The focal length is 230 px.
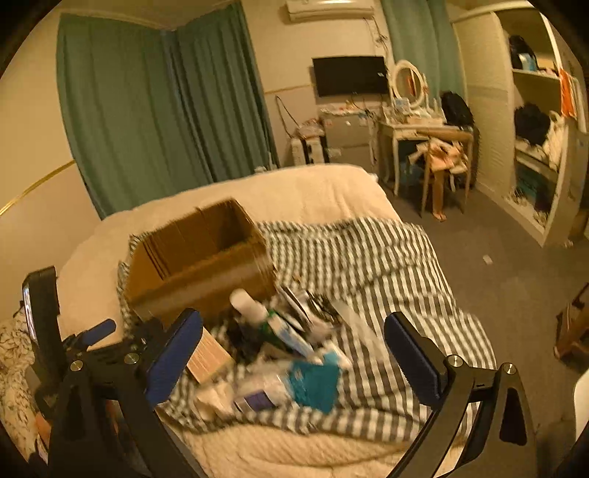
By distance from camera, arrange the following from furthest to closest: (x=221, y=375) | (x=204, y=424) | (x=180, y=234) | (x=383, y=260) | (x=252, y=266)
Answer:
(x=180, y=234), (x=383, y=260), (x=252, y=266), (x=221, y=375), (x=204, y=424)

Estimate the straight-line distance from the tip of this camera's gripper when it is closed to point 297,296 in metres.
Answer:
0.34

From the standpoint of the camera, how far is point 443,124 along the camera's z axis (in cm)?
180.7

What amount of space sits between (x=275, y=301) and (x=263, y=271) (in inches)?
3.30

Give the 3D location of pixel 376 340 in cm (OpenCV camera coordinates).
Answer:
(13.8, 15.7, 33.9)

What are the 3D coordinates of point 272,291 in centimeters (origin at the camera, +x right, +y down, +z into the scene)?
(-4.5, 9.9, 48.4)

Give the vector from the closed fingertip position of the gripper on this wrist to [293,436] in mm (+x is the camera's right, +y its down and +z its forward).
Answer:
(-1, 222, 97)

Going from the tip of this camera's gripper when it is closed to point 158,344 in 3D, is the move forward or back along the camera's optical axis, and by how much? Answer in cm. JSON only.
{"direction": "back", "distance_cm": 5.6}

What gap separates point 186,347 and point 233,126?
2.85 metres

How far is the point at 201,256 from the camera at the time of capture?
0.59 meters

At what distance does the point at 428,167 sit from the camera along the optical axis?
1480mm

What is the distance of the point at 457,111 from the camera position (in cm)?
169.1

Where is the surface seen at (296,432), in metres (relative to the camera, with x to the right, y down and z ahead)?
(0.004, 0.253, 0.230)

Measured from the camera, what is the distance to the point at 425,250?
50.2 cm

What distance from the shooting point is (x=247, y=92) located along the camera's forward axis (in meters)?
2.14

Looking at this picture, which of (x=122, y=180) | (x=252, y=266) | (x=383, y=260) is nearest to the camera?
(x=252, y=266)

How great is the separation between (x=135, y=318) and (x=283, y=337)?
38.2 cm

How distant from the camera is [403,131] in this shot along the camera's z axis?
1770 millimetres

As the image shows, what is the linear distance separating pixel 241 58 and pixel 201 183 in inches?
65.63

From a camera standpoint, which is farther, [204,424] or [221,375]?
[221,375]

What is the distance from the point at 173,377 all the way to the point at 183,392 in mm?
371

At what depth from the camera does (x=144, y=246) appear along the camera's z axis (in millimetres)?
500

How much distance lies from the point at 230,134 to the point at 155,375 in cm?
289.9

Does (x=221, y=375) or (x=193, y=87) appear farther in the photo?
(x=193, y=87)

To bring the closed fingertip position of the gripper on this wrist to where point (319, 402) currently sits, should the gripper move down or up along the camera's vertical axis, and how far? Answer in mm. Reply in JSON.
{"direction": "down", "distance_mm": 188}

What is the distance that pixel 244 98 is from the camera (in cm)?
218.5

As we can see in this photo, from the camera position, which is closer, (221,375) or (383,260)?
(221,375)
